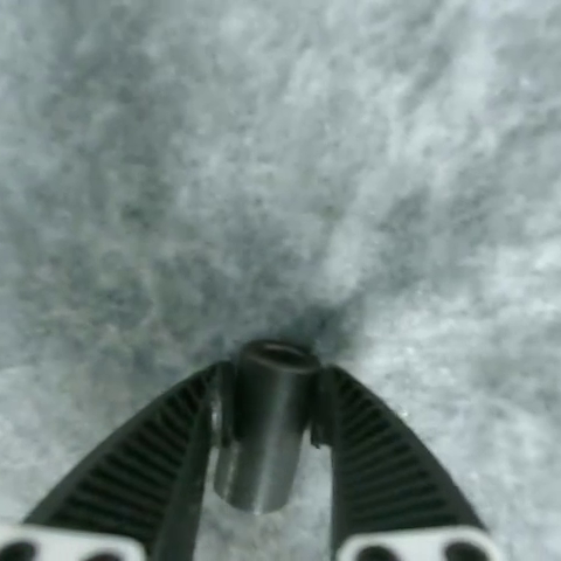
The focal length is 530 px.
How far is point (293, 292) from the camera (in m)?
0.11
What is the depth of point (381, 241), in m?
0.10
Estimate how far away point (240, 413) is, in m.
0.11
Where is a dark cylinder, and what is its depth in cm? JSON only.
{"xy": [277, 373], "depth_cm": 10.5}
